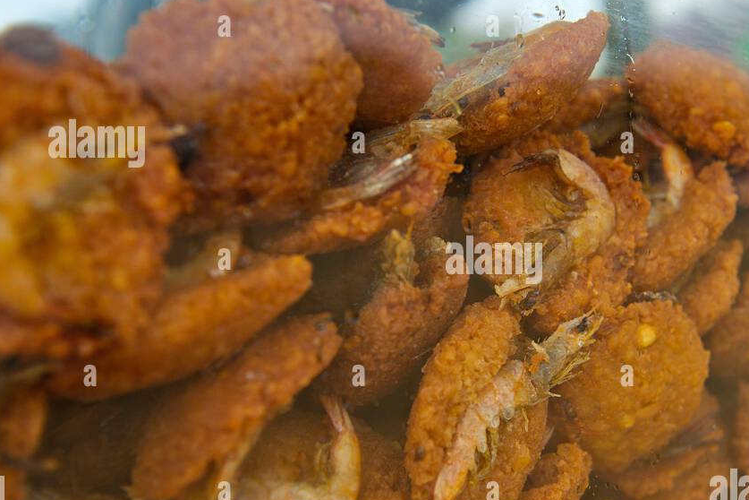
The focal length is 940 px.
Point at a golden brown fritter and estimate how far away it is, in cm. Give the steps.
Position in the image: (190, 331)
Endpoints: (62, 396), (310, 265)
Span in the image = √((310 − 62)² + (396 − 265)²) = 280 px
Physical span ≈ 6.2 cm
Distance = focal length × physical span ÷ span in the image = 940 × 6.2 ÷ 280 = 20.8 cm
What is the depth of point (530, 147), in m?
0.267
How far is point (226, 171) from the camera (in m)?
0.209
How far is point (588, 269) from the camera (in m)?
0.265
